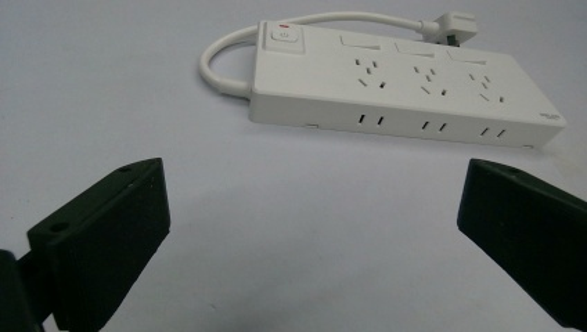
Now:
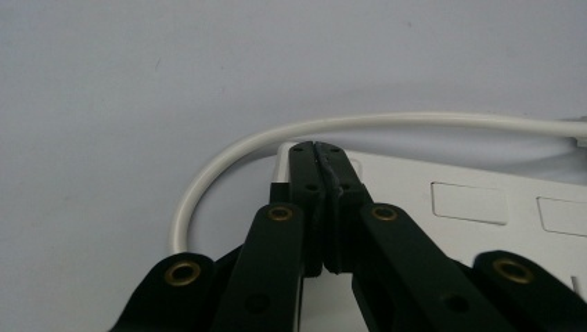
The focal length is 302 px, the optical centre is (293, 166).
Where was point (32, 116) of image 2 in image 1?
[106, 23]
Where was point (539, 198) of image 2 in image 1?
[395, 43]
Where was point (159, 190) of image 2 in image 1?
[189, 54]
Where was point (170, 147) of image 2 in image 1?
[193, 38]
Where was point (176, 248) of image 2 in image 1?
[204, 67]
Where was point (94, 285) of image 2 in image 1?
[155, 86]
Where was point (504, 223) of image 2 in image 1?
[379, 48]
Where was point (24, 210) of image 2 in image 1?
[107, 58]
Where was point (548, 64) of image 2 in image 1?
[406, 20]
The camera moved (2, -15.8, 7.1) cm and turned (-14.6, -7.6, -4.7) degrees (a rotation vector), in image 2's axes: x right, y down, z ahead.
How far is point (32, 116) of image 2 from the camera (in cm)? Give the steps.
Match in image 1: (106, 23)
Lens distortion: small
Without the rotation = (106, 23) rotated by (14.6, 7.6, 4.7) degrees = (147, -87)
Disparity in y = -87 - 116 = -203 px
Pixels from centre = -87 - 166 = -253 px
Depth = (focal length · move down - pixels from centre · move ahead) / disparity = (302 · (-15.8) - (-253) · 7.1) / (-203) = (-4771.6 - (-1796.3)) / (-203) = -2975.3 / (-203) = 14.7 cm
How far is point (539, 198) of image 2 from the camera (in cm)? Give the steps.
Match in image 1: (395, 43)
Lens distortion: small
Without the rotation = (395, 43) rotated by (14.6, 7.6, 4.7) degrees = (479, -59)
Disparity in y = -59 - 198 = -257 px
Pixels from centre = -59 - 166 = -225 px
Depth = (focal length · move down - pixels from centre · move ahead) / disparity = (302 · (-15.8) - (-225) · 7.1) / (-257) = (-4771.6 - (-1597.5)) / (-257) = -3174.1 / (-257) = 12.4 cm
